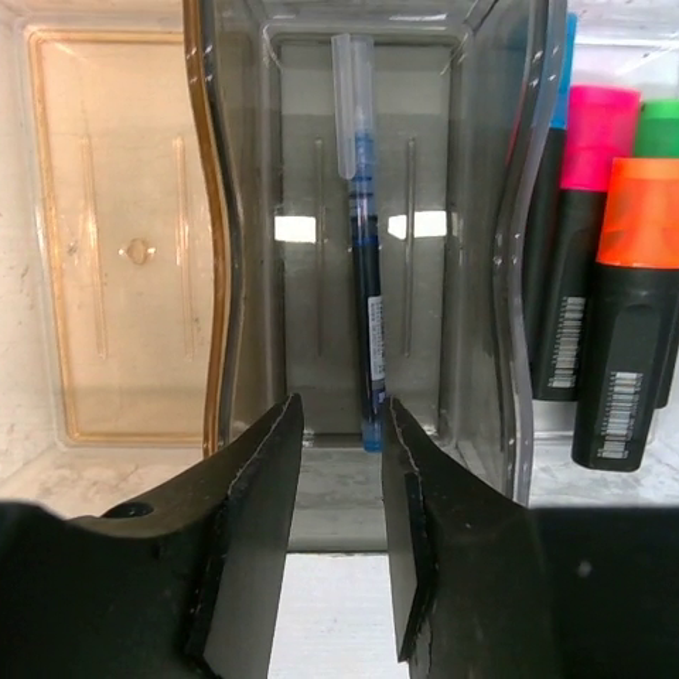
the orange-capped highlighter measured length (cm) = 10.3
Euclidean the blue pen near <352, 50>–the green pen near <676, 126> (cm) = 10.8
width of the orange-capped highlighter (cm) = 2.7
